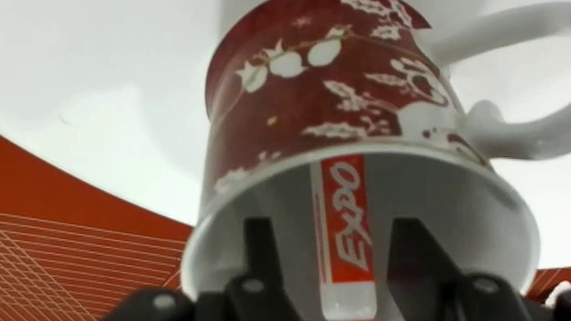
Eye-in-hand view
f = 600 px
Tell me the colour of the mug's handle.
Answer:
The mug's handle is white.
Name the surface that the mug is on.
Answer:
A smooth white surface with a curved edge
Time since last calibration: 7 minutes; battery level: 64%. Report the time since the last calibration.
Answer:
7 minutes
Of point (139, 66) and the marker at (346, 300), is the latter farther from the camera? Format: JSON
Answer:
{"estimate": false}
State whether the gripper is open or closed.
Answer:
The gripper is open.
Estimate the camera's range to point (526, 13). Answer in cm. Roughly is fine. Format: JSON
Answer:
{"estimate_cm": 17}
